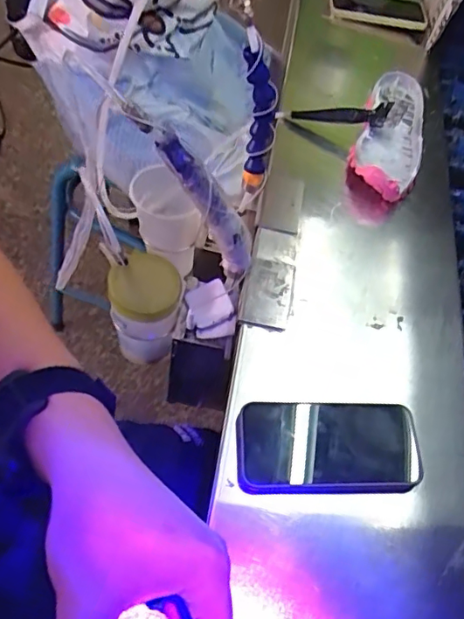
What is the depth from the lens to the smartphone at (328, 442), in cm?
48.0
